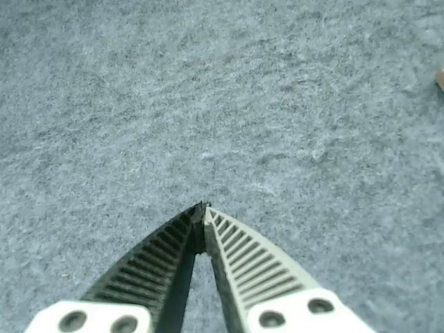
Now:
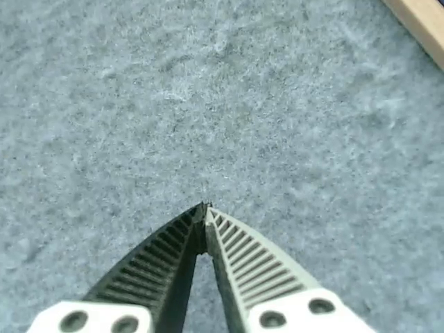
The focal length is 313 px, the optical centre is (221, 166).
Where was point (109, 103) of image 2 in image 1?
[203, 183]
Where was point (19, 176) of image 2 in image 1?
[109, 233]
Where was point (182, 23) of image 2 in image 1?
[283, 124]
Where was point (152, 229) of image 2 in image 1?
hidden
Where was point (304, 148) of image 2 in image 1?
[386, 264]
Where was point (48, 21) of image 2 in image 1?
[159, 98]
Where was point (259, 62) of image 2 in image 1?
[351, 173]
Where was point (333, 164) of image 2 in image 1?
[412, 284]
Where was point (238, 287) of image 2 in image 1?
on the gripper
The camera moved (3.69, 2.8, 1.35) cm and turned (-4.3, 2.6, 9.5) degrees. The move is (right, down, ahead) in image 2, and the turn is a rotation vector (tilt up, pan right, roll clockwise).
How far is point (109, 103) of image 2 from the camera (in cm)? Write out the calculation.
In image 1: (203, 183)
Lens distortion: small
Without the rotation = (203, 183) rotated by (4.3, -2.6, -9.5) degrees = (190, 164)
Shift in x = 190 - 109 = 81 px
Pixels from centre = 190 - 221 = -31 px
Depth = (focal length * move right - pixels from centre * move ahead) / shift = (313 * 3.69 - (-31) * 1.35) / 81 = (1154.97 - (-41.85)) / 81 = 1196.82 / 81 = 14.8 cm
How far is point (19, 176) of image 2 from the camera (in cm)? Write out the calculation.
In image 1: (109, 233)
Lens distortion: small
Without the rotation = (109, 233) rotated by (4.3, -2.6, -9.5) degrees = (105, 228)
Shift in x = 105 - 19 = 86 px
Pixels from centre = 105 - 221 = -116 px
Depth = (focal length * move right - pixels from centre * move ahead) / shift = (313 * 3.69 - (-116) * 1.35) / 86 = (1154.97 - (-156.6)) / 86 = 1311.57 / 86 = 15.3 cm
